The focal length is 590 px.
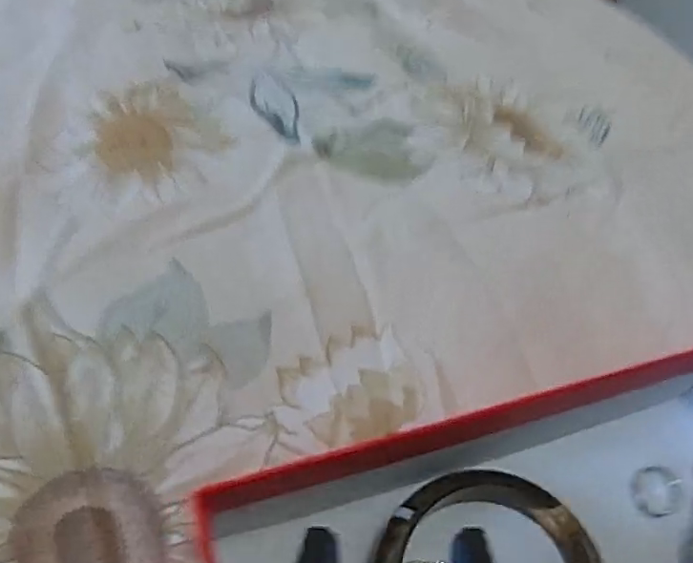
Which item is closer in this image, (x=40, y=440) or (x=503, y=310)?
(x=40, y=440)

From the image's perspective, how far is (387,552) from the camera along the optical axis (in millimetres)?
151

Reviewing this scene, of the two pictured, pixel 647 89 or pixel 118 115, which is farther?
pixel 647 89

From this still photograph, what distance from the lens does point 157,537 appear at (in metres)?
0.15

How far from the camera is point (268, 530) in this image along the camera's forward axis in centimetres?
15.5

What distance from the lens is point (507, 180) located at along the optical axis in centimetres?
28.5

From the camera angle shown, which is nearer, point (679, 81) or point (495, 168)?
point (495, 168)

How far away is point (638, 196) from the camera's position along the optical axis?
0.30m

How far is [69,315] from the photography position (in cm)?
19.9

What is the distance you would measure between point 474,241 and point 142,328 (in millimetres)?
141

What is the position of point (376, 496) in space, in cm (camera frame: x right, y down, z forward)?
(0.9, 6.3, 16.5)

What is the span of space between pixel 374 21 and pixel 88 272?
0.29m

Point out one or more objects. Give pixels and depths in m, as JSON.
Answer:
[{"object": "floral bedspread", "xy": [136, 132], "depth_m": 0.280}]

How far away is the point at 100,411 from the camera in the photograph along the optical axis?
17.6 cm

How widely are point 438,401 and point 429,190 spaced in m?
0.11

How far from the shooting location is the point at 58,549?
0.479 feet

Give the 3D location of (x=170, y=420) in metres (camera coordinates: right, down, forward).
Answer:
(-0.056, 0.042, 0.176)

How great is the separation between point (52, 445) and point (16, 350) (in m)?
0.04
